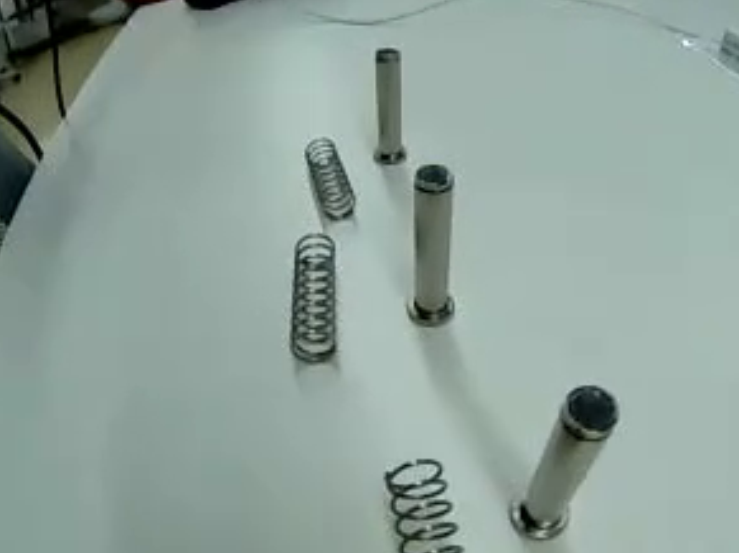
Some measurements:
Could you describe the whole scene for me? Several small metal parts are spread out on a pale tabletop, with coiled springs on the left and silvery pins on the right. The nearest spring is cut off by the bottom of the picture. Thin wire runs along the far part of the table, and dark cables show past its left edge.
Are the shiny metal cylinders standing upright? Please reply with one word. Yes
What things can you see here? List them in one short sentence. I can see metal springs, metal pins with flanged bases, a white table and some cables or wires.
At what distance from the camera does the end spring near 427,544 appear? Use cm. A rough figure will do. ~13 centimetres
